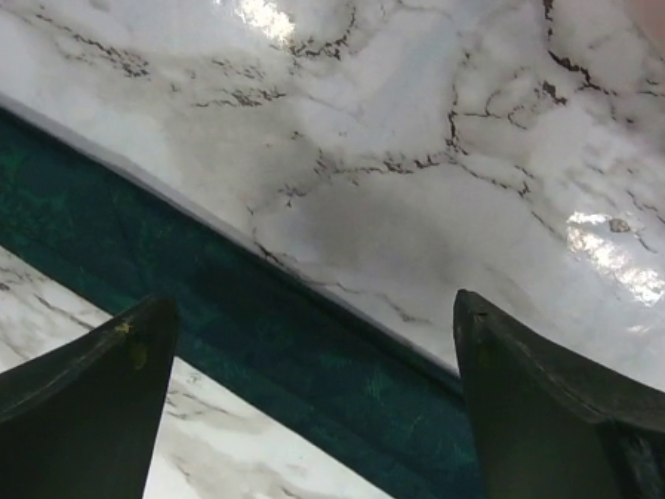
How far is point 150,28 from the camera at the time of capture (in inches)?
5.48

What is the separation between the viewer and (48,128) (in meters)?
0.160

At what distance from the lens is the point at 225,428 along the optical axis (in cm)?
21.0

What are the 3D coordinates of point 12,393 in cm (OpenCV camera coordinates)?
(-4.7, 2.1, 8.7)

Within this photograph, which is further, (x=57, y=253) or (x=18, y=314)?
(x=18, y=314)

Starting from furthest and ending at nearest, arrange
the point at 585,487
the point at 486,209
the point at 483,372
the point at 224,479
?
the point at 224,479, the point at 486,209, the point at 483,372, the point at 585,487

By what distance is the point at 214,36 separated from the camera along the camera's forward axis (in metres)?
0.137

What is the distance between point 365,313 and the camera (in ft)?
0.556

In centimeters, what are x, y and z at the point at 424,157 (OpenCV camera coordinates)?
(2.2, -2.2, 14.1)

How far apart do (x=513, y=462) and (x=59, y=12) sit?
14.4 cm

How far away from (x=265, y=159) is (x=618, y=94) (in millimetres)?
84

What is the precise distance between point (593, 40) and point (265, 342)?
113 mm

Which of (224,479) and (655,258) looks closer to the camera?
(655,258)

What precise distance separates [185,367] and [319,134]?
0.099m

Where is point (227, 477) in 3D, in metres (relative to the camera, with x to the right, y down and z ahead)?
(-0.040, 0.087, 0.225)

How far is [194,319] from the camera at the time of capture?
0.557ft

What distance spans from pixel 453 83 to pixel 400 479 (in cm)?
12.4

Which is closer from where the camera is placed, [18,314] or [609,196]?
[609,196]

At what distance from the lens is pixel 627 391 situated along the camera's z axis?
8.3cm

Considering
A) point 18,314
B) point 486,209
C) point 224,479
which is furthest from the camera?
point 224,479

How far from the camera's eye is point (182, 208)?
164 mm

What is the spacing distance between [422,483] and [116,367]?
11.4 centimetres

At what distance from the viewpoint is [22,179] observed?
15.9 centimetres
